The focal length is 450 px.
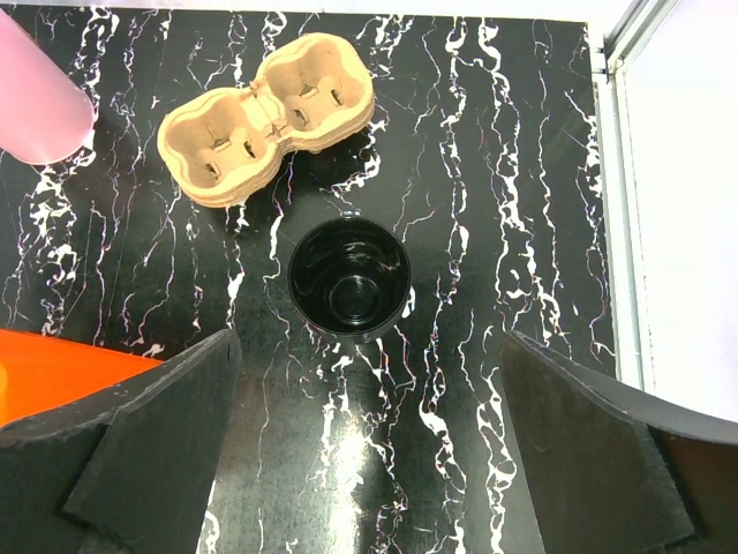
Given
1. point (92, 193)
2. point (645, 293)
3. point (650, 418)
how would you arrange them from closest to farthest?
1. point (650, 418)
2. point (645, 293)
3. point (92, 193)

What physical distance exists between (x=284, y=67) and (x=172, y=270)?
23.8 centimetres

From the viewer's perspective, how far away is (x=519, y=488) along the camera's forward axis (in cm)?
41.5

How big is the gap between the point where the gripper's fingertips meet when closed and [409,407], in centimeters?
30.5

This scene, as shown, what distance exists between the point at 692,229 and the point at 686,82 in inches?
5.80

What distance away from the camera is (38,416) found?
8.2 centimetres

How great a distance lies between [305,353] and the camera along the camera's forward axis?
0.448 m

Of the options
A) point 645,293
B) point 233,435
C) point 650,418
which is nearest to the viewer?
point 650,418

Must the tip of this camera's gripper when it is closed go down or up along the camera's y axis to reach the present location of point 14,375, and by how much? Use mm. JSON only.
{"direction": "down", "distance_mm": 21}

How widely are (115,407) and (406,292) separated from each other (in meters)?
0.244

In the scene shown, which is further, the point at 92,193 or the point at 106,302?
the point at 92,193

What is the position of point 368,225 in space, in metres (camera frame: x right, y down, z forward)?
(-0.004, -0.042, 0.337)

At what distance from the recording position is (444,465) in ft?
1.383

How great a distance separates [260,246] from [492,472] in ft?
1.052

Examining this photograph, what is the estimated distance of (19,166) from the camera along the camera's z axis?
1.648ft

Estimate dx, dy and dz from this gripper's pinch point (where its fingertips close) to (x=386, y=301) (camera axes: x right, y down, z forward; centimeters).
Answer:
(1.3, -0.2, 25.0)

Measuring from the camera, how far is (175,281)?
1.535 feet

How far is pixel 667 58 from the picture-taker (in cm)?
46.8

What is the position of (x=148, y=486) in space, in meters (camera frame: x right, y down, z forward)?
(-0.045, 0.041, 0.089)

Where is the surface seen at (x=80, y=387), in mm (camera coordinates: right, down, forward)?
(-152, 55, 232)

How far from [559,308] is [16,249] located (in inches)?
22.63

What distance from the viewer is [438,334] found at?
1.479ft

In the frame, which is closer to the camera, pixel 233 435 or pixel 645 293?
pixel 233 435

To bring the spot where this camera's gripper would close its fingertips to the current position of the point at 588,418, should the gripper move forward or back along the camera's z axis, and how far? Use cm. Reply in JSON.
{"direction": "back", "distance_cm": 6.1}

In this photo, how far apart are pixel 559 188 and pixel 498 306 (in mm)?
149

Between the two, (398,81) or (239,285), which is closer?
(239,285)

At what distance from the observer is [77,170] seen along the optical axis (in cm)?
50.0
